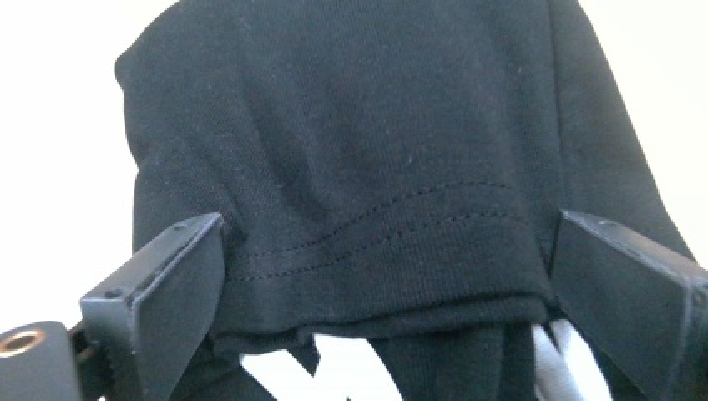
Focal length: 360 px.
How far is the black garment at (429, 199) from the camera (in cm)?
9.2
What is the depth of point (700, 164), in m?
0.127
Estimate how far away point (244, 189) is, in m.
0.091
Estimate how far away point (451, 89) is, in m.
0.087
